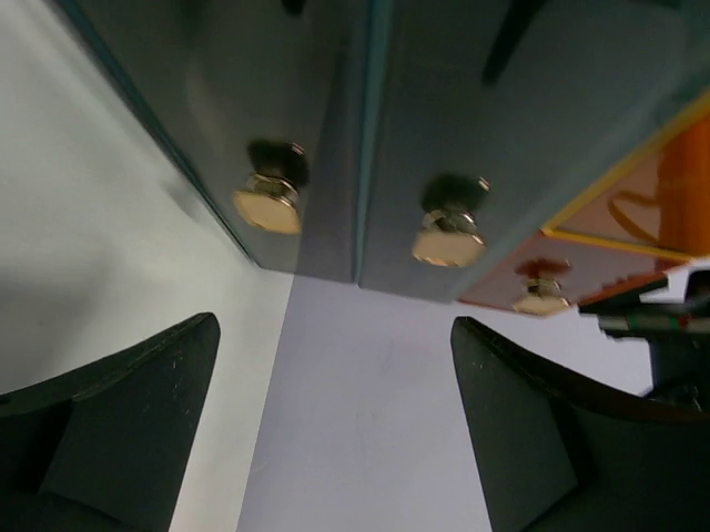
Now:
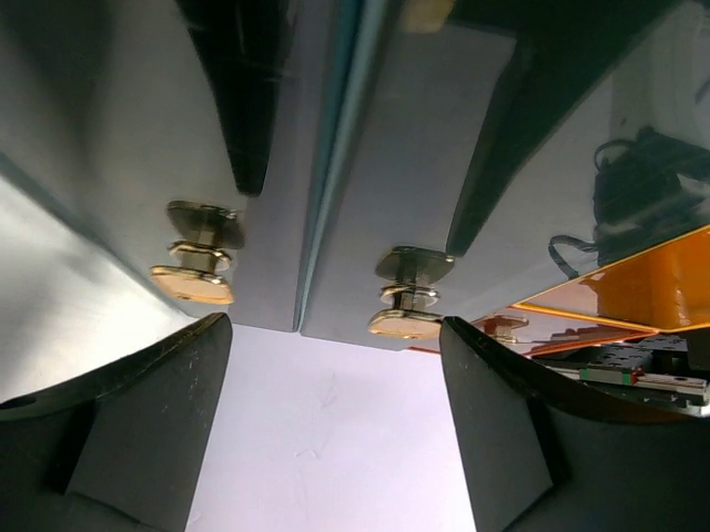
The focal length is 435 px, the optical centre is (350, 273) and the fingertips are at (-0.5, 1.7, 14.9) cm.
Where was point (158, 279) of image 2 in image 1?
[239, 202]
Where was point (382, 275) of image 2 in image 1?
[425, 206]
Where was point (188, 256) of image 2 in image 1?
[262, 184]
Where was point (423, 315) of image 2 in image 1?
[465, 232]
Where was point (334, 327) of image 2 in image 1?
[389, 276]
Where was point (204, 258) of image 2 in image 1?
[276, 185]
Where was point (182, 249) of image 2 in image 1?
[257, 178]
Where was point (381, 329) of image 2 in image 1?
[424, 255]
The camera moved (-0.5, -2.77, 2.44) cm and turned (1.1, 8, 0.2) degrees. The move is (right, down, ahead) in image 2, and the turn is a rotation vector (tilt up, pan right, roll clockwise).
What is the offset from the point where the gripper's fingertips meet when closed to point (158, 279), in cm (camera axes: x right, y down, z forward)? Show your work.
In image 1: (239, 202)
Lens distortion: small
With the camera's turn undone = (239, 202) rotated by (-1.1, -8, -0.2) degrees = (172, 208)
Disparity in y = 208 − 279 = -71 px
Pixels from centre = 208 − 273 = -65 px
Depth = (focal length × move down − pixels from centre × move ahead) ÷ disparity = (435 × (-2.77) − (-65) × 2.44) ÷ (-71) = (-1204.95 − (-158.6)) ÷ (-71) = -1046.35 ÷ (-71) = 14.7 cm
Right of the camera = (x − centre x) × depth ÷ focal length = (158 − 350) × 14.7 ÷ 435 = -6.5 cm
Down from the camera = (y − centre y) × depth ÷ focal length = (279 − 273) × 14.7 ÷ 435 = 0.2 cm
From the fingertips = (right, down, depth) − fingertips = (-6.5, 0.2, 14.7) − (-0.5, 1.7, 14.9) = (-6.0, -1.5, -0.2) cm
Between the fingers? no
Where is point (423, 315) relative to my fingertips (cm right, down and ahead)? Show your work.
In image 1: (465, 232)
Lens distortion: small
With the camera's turn undone = (465, 232) rotated by (-1.1, -8, -0.2) degrees = (402, 241)
Disparity in y = 241 − 315 = -74 px
Pixels from centre = 241 − 273 = -32 px
Depth = (focal length × move down − pixels from centre × move ahead) ÷ disparity = (435 × (-2.77) − (-32) × 2.44) ÷ (-74) = (-1204.95 − (-78.08)) ÷ (-74) = -1126.87 ÷ (-74) = 15.2 cm
Right of the camera = (x − centre x) × depth ÷ focal length = (423 − 350) × 15.2 ÷ 435 = 2.6 cm
Down from the camera = (y − centre y) × depth ÷ focal length = (315 − 273) × 15.2 ÷ 435 = 1.5 cm
From the fingertips = (right, down, depth) − fingertips = (2.6, 1.5, 15.2) − (-0.5, 1.7, 14.9) = (3.1, -0.2, 0.3) cm
Between the fingers? maybe
